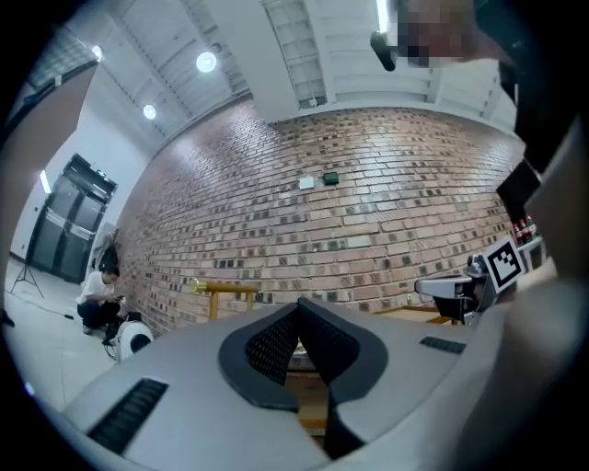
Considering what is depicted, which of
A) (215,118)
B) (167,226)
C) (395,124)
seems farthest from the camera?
(215,118)

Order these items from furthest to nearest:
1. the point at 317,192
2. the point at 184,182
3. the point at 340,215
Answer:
1. the point at 184,182
2. the point at 317,192
3. the point at 340,215

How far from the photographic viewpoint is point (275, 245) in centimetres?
73.6

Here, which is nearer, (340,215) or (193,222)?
(340,215)

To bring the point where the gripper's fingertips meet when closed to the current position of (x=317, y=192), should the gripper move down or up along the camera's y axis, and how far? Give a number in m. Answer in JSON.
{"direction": "up", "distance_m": 0.288}

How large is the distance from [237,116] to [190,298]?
8.598ft

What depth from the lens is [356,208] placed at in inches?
27.61

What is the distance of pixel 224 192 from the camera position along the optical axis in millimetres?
1032

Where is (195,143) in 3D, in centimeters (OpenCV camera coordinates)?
(-172.3, -152.6, 185.7)

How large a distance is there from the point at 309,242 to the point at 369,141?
0.912 metres

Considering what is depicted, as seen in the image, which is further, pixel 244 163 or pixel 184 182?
pixel 184 182

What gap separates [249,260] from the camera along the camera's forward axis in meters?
0.738

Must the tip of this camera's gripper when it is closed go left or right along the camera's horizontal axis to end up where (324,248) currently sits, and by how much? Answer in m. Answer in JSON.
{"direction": "right", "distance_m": 0.131}

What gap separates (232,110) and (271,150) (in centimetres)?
228.2

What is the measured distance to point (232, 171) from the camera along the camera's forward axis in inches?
44.09

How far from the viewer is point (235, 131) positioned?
5.032ft

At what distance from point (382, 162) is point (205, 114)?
4.740 m

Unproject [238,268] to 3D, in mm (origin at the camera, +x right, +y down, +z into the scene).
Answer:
(-318, 201, 736)

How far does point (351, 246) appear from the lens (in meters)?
0.635

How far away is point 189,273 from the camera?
816mm

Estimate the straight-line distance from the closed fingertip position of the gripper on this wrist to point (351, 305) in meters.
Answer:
0.550

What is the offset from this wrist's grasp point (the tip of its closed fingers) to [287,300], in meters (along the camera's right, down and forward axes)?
(-0.046, 0.263, 0.499)

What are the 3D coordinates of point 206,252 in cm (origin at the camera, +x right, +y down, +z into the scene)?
(-60.0, 13.6, 84.3)

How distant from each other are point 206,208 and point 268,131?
3.317 feet

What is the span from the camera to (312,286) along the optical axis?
608 millimetres

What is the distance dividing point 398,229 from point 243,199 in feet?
3.163

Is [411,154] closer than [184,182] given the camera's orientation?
Yes
